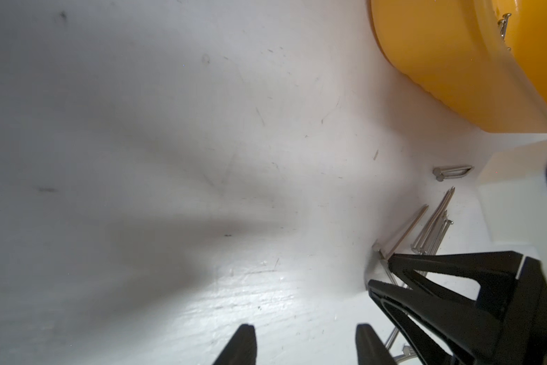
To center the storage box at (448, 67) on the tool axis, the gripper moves 0.081 metres to the right and 0.091 metres up.
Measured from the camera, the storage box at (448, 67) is 0.137 metres away.
